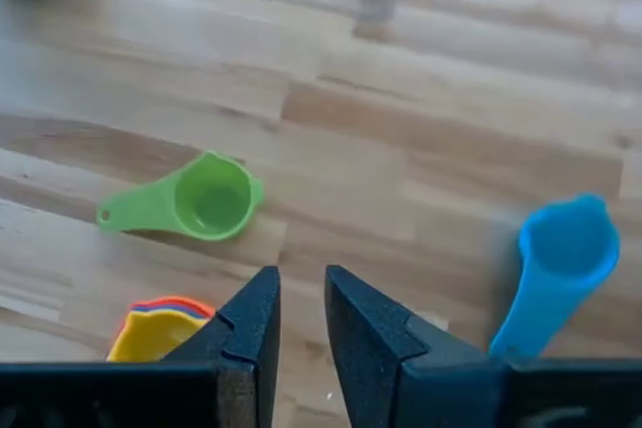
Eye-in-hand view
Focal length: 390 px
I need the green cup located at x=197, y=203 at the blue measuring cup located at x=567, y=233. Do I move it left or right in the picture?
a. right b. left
a.
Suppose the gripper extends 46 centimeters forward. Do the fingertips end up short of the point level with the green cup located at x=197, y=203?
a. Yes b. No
b.
